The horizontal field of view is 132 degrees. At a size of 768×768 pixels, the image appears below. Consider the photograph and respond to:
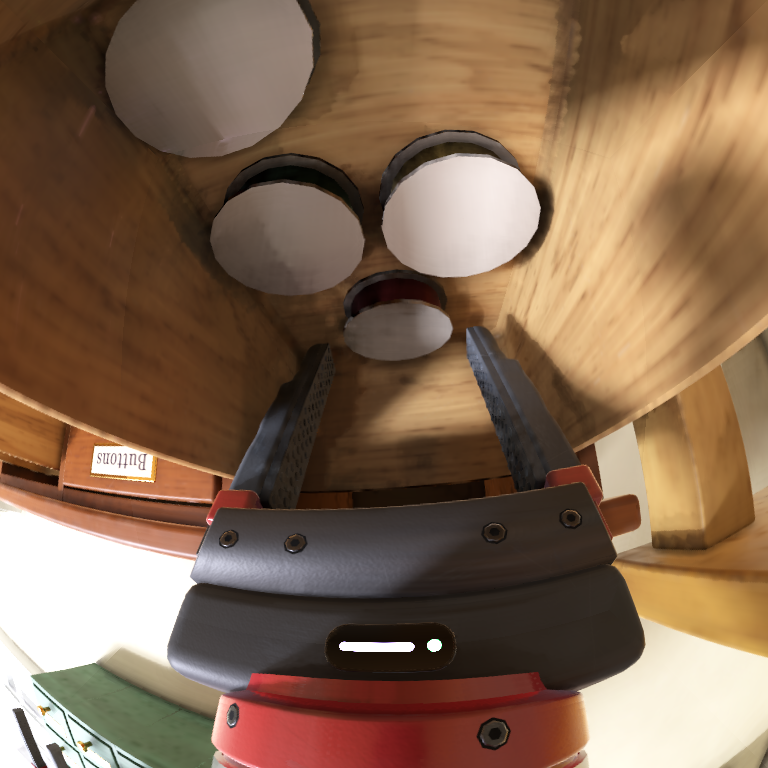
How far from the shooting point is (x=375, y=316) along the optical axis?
0.152 m

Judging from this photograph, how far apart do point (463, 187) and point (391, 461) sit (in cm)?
14.6

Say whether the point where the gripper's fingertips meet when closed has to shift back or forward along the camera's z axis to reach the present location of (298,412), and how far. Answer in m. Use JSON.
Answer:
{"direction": "back", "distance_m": 0.052}

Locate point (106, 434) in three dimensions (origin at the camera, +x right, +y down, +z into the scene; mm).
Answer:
(-70, 13, 63)

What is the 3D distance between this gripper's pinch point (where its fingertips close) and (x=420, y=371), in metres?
0.044

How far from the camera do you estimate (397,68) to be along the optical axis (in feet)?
0.215

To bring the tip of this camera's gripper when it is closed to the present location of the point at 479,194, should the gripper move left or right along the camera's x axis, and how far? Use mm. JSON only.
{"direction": "right", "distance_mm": 22}

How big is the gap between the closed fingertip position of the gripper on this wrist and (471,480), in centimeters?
8.3

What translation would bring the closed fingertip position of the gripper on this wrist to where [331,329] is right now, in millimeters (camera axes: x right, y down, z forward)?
(-39, -15, 29)

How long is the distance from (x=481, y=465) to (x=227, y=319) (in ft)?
0.495

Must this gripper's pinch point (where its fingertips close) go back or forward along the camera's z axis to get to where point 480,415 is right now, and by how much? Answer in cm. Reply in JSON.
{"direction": "forward", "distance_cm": 2.4}

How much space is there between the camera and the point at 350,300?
168 millimetres

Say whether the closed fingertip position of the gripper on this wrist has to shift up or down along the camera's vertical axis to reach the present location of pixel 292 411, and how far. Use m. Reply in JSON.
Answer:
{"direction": "down", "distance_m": 0.027}

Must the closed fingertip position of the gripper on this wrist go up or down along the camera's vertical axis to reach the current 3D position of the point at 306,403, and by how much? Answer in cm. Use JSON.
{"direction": "down", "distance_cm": 2.5}

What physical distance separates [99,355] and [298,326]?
5.21 inches

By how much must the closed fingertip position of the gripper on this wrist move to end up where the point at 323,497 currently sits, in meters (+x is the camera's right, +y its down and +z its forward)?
(-0.057, 0.110, 0.093)

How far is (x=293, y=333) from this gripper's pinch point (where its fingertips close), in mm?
71

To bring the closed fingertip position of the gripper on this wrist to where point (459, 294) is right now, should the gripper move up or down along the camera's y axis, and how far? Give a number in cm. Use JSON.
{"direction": "up", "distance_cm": 3.0}

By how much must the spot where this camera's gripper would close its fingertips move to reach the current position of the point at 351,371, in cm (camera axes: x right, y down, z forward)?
(-2.8, 0.9, 4.6)

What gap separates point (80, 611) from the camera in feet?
1.105
